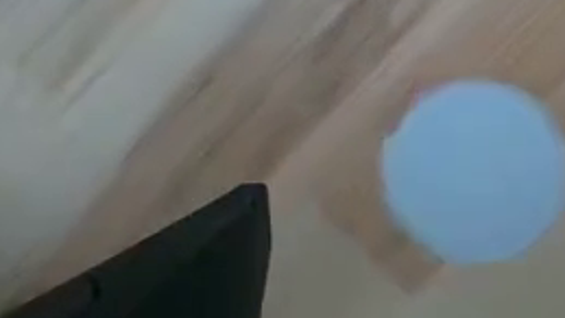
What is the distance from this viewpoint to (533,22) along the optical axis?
14.9cm

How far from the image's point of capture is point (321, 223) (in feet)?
0.533

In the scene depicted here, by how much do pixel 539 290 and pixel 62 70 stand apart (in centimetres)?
11.8

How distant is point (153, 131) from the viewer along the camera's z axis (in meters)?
0.164

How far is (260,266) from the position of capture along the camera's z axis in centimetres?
10.4

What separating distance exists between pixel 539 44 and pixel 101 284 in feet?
0.364

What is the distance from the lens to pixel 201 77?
161 millimetres

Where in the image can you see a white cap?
[472, 170]

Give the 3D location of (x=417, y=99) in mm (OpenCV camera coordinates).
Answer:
(30, -13, 155)

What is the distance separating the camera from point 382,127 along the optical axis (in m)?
0.158

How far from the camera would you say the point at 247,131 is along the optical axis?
0.162m

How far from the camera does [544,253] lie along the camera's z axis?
0.157 metres

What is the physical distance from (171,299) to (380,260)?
0.092 meters

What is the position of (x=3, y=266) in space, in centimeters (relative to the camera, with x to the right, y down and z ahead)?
(-6.1, 2.3, 17.4)
